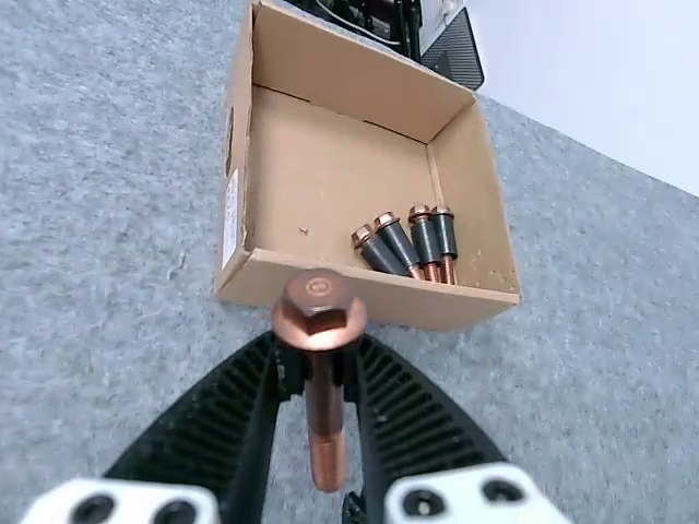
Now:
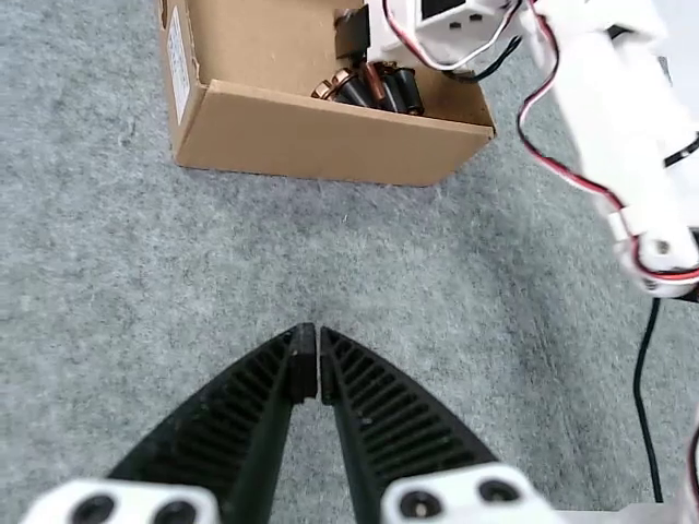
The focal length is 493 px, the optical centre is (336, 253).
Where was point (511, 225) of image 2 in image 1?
[533, 377]
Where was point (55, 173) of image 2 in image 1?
[106, 303]
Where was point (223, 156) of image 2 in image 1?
[257, 298]
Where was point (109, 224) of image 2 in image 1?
[144, 353]
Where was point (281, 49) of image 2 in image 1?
[328, 188]
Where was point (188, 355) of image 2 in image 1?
hidden
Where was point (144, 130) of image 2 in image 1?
[192, 263]
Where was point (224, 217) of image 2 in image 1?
hidden
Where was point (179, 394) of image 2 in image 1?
out of view
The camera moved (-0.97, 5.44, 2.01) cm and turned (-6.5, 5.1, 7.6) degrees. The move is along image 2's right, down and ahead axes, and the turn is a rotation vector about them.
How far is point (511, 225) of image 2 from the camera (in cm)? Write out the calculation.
In image 1: (533, 377)
Lens distortion: small
Corrected for the turn = (533, 377) rotated by (6.5, -5.1, -7.6) degrees = (491, 293)
Shift in y = 293 - 225 = 68 px
Pixels from centre = 293 - 253 = 40 px
Depth = (focal length * move down - pixels from centre * move ahead) / shift = (493 * 5.44 - 40 * 2.01) / 68 = (2681.92 - 80.4) / 68 = 2601.52 / 68 = 38.3 cm
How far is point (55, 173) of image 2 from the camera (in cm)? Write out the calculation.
In image 1: (106, 303)
Lens distortion: small
Corrected for the turn = (106, 303) rotated by (6.5, -5.1, -7.6) degrees = (58, 282)
Shift in y = 282 - 173 = 109 px
Pixels from centre = 282 - 253 = 29 px
Depth = (focal length * move down - pixels from centre * move ahead) / shift = (493 * 5.44 - 29 * 2.01) / 109 = (2681.92 - 58.29) / 109 = 2623.63 / 109 = 24.1 cm
